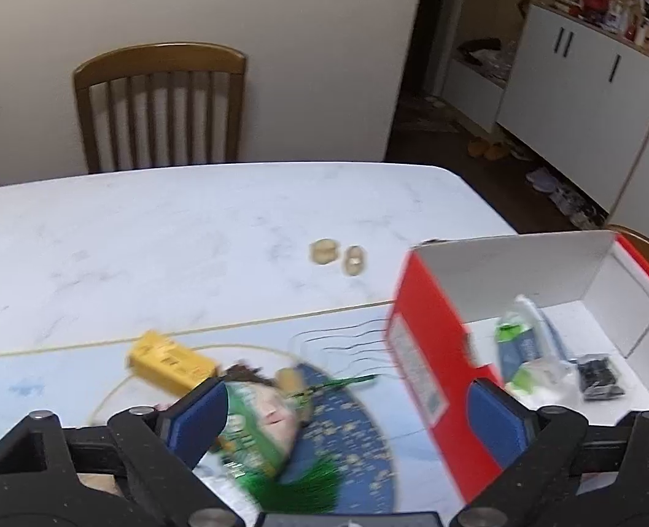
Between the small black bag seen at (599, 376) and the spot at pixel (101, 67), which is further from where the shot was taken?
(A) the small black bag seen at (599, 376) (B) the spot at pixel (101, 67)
(B) the spot at pixel (101, 67)
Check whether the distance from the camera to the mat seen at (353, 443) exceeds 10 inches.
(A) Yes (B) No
(A) Yes
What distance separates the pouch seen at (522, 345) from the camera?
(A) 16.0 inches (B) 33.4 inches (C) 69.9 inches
(A) 16.0 inches
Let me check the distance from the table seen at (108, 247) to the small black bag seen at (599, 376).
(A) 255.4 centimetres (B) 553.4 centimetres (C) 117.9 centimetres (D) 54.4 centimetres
(D) 54.4 centimetres
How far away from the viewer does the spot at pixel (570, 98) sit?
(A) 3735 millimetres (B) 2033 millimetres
(B) 2033 millimetres
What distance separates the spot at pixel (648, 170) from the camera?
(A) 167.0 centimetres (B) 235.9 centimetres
(A) 167.0 centimetres
